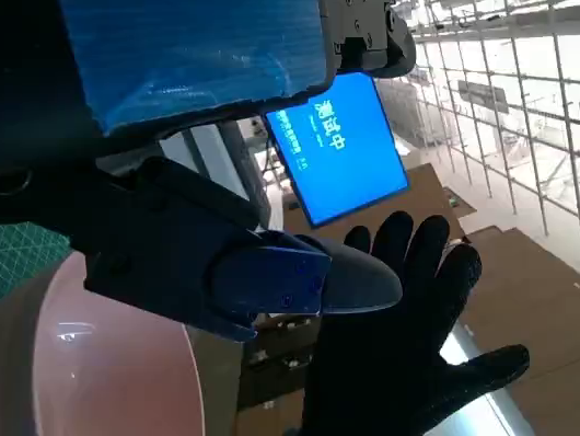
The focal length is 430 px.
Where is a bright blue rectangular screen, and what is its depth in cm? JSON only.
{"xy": [335, 152], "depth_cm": 130.0}
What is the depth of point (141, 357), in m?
0.30
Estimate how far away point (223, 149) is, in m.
1.10
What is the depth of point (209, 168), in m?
1.06
